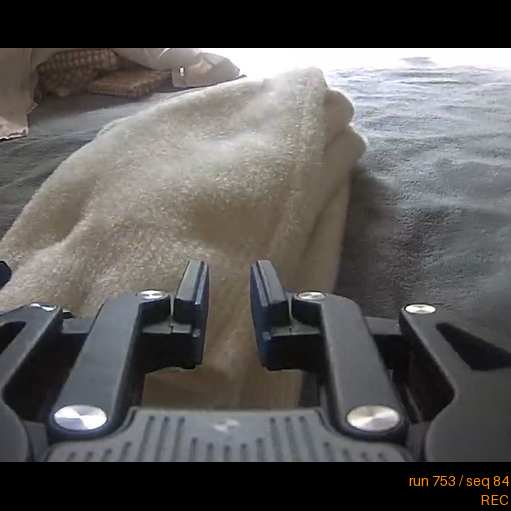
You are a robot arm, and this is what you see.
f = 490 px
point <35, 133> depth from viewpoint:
54.5 cm
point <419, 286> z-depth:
27.6 cm
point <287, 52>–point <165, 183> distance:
70.3 cm
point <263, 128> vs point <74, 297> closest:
point <74, 297>
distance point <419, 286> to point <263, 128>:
13.7 cm
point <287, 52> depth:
87.2 cm
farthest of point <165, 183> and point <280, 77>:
point <280, 77>
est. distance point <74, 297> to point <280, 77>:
24.0 cm
